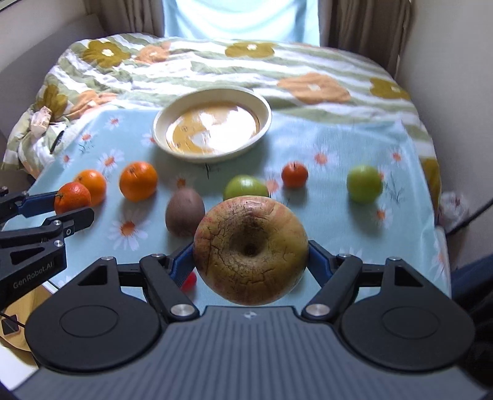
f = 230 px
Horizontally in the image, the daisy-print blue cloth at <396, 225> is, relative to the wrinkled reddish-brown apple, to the right.
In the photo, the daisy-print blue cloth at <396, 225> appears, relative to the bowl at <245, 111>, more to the right.
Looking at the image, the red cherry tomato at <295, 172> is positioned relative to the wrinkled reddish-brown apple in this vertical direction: up.
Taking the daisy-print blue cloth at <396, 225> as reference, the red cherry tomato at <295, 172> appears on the left side in the photo.
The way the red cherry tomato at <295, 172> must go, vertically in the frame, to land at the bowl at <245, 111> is up.
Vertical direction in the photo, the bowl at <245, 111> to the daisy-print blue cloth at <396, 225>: down.
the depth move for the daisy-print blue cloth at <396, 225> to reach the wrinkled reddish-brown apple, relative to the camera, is closer
